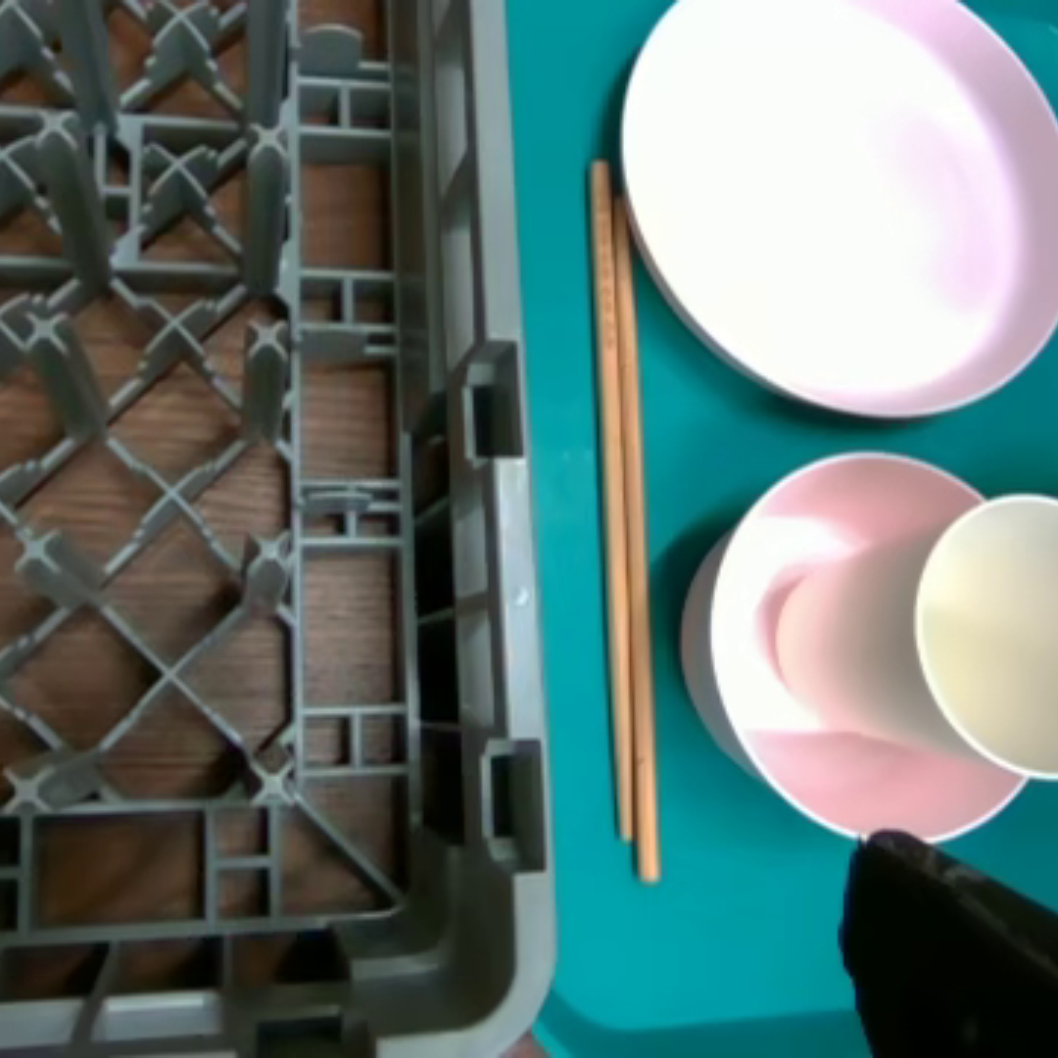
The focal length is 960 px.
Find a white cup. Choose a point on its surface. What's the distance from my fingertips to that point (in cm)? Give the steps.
Where the fingertips would meet: pixel (384, 869), depth ≈ 9.5 cm
White cup: pixel (968, 642), depth ≈ 25.3 cm
Ahead = object depth - fingertip depth = 25.3 - 9.5 = 15.8 cm
Right of the fingertips ≈ 15.4 cm
Down from the fingertips ≈ -0.4 cm
Straight-line distance = sqrt(ahead^2 + right^2 + down^2) = sqrt(15.8^2 + 15.4^2 + (-0.4)^2) = 22.1 cm
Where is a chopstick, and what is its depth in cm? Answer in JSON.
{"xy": [603, 174], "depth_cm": 35.1}
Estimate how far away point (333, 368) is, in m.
0.323
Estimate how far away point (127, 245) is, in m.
0.307
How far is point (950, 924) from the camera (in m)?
0.078
